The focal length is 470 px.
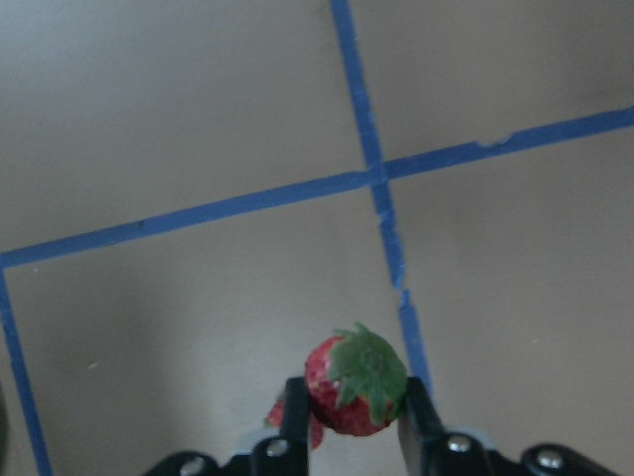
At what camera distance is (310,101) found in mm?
250

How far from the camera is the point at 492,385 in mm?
244

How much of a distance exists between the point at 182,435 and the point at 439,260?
17.8 cm

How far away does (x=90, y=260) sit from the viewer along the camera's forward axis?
0.272 m

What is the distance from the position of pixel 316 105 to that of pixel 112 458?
0.779ft

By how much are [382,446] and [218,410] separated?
0.309ft

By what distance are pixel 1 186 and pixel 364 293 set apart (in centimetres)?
22.5

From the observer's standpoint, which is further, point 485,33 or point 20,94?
point 20,94

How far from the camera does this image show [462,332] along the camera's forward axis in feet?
0.802

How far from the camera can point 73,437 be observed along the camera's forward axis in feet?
0.918

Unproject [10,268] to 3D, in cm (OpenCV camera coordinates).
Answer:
(-18.5, 1.8, 28.0)

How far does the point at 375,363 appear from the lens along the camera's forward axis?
0.154 m

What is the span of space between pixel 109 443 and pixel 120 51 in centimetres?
22.8

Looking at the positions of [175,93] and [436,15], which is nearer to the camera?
[436,15]

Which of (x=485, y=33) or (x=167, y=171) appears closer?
(x=485, y=33)

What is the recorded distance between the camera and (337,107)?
24.8 centimetres

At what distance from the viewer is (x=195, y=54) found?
0.257m

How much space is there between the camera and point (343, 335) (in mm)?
165

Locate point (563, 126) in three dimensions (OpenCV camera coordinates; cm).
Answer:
(12.3, -5.6, 23.3)

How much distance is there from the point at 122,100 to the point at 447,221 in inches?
7.59

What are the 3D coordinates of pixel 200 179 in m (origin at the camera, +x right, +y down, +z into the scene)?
(-0.065, -0.033, 0.260)
